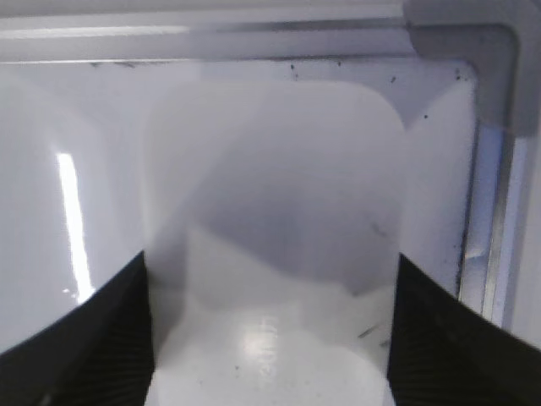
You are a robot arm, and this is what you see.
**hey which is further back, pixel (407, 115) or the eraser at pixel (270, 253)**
pixel (407, 115)

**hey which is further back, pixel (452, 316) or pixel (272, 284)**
pixel (272, 284)

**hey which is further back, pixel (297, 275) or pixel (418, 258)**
pixel (418, 258)

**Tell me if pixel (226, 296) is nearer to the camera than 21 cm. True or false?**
True.

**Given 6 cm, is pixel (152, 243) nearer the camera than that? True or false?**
False.

